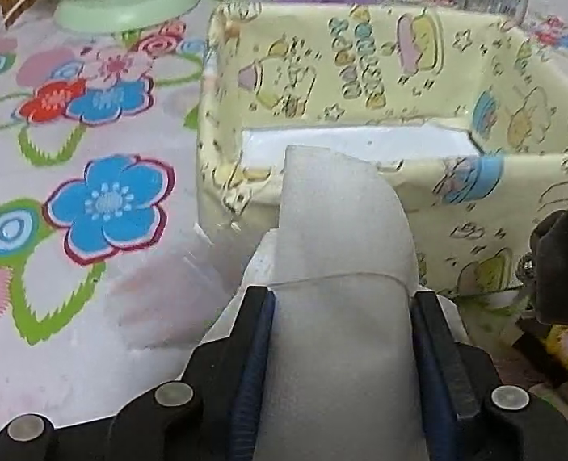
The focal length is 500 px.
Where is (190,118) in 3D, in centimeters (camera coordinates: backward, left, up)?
(-36.3, 7.1, 8.3)

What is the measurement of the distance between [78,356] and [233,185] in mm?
130

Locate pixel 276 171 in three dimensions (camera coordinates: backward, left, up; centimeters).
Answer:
(-17.1, 0.3, 2.0)

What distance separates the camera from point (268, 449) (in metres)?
0.10

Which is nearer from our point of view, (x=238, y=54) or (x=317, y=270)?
(x=317, y=270)

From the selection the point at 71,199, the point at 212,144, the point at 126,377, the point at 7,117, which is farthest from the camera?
the point at 7,117

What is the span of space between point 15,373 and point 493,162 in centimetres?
24.0

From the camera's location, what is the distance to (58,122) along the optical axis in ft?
1.16

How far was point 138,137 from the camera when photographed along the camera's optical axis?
0.34 m

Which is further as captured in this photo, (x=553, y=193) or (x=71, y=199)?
(x=71, y=199)

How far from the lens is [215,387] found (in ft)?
0.27

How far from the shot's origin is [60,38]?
458mm

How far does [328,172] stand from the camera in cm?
12.3

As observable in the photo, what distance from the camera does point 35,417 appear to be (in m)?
0.07

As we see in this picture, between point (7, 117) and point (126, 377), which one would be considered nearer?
point (126, 377)

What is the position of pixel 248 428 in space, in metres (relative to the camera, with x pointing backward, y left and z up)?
(-0.082, 0.007, -0.034)

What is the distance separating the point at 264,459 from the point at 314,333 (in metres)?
0.03

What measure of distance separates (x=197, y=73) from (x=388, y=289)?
349mm

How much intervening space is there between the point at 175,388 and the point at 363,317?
0.141 feet

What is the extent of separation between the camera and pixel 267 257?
13.3 centimetres

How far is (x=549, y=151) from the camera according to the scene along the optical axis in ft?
0.81

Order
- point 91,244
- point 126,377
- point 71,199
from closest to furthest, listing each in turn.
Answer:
point 126,377
point 91,244
point 71,199

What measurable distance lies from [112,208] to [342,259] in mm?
220
